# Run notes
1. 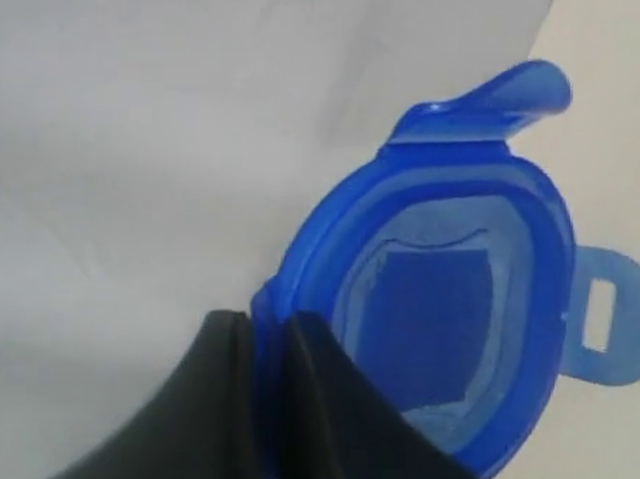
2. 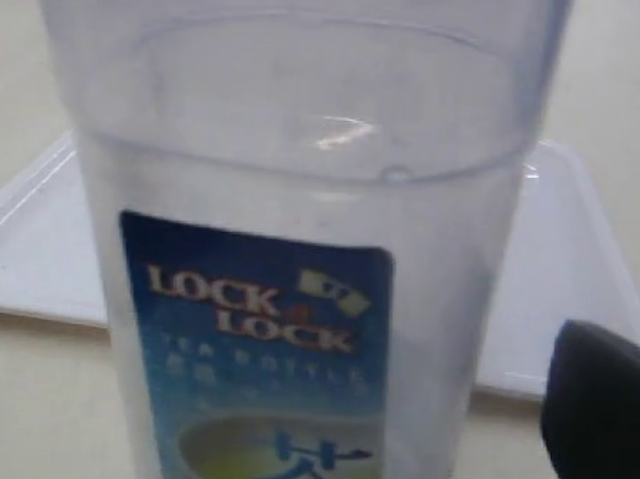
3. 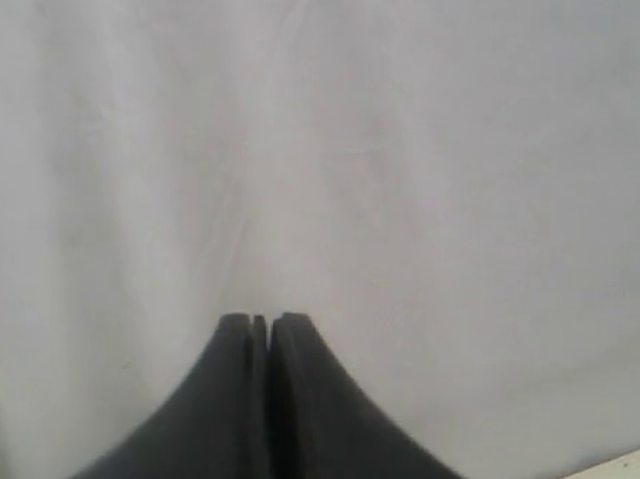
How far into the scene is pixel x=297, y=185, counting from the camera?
about 773 mm
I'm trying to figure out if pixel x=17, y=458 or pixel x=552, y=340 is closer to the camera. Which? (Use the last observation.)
pixel x=17, y=458
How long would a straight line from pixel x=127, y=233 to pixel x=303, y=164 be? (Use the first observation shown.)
about 133 mm
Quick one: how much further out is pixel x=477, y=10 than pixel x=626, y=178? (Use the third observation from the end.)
about 91 mm
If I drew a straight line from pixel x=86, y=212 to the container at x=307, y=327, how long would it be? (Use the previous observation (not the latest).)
about 235 mm
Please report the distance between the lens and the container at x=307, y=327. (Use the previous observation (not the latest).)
about 97 mm
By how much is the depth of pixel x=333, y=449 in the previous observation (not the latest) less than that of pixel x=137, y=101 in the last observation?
587 mm
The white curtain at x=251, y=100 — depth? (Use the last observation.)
about 748 mm
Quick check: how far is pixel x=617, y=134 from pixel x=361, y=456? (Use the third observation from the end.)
about 392 mm
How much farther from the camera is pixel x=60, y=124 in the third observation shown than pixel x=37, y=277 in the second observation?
398 mm
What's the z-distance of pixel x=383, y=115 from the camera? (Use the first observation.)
about 501 mm
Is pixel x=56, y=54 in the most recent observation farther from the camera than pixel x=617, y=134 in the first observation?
yes
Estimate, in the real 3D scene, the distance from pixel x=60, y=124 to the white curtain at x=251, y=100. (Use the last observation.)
about 200 mm
